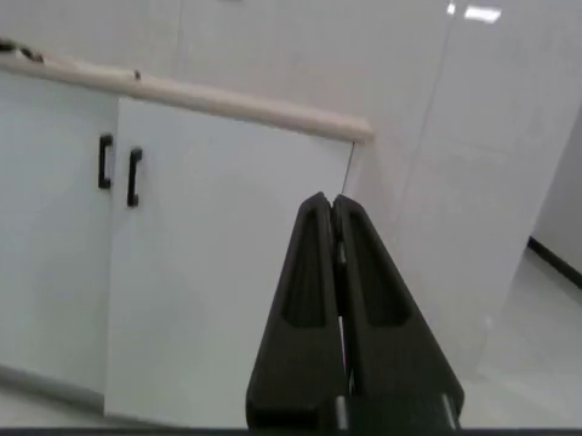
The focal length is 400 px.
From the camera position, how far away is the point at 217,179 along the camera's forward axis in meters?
0.692

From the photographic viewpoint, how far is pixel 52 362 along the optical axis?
3.010 ft

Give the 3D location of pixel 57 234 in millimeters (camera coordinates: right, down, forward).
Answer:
(-465, 33, 804)

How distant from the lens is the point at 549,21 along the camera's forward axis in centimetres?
103.8

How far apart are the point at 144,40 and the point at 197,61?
0.587 feet

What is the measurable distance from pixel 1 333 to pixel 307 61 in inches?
41.46

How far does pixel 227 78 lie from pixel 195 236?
686 mm

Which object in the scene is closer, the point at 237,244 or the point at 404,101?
the point at 237,244

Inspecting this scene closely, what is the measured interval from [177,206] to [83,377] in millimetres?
508

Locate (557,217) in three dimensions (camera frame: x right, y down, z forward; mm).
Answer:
(1743, -3, 2519)

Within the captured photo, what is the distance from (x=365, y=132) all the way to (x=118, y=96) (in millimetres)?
426

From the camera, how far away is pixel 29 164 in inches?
30.21

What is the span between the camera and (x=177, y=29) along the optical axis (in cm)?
122.8

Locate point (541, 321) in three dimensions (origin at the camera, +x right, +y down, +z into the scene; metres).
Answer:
(1.082, 0.449, 1.663)

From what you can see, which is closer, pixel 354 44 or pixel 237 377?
pixel 237 377

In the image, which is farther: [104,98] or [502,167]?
[502,167]

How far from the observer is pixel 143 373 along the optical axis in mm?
862

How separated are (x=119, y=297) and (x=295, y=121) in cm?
50.5

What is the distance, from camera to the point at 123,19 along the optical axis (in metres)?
1.248

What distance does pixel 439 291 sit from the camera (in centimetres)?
134.6

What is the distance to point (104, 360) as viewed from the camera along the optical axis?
0.885 metres
